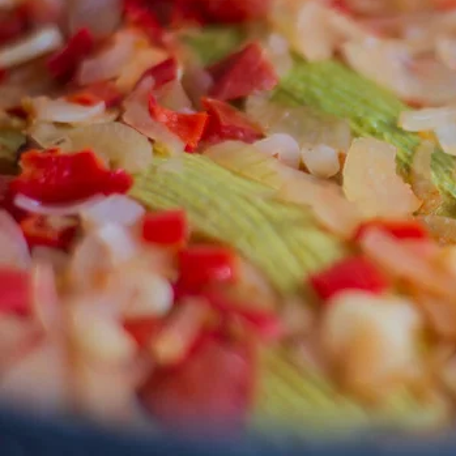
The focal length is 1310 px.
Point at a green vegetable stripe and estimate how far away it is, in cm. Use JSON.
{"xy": [383, 127], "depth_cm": 19.7}
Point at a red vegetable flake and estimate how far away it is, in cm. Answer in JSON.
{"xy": [67, 177], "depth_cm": 17.9}
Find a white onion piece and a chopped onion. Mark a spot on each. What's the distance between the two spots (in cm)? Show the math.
White onion piece: pixel (55, 207), depth ≈ 17.6 cm
Chopped onion: pixel (405, 72), depth ≈ 21.0 cm
Difference in the image plane ≈ 5.2 cm
Depth difference = 21.0 − 17.6 = 3.4 cm
Straight-line distance = √(difference in the image plane² + depth difference²) = √(5.2² + 3.4²) = 6.2 cm
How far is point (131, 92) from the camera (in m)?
0.198
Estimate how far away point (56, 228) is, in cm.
17.2
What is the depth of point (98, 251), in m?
0.165
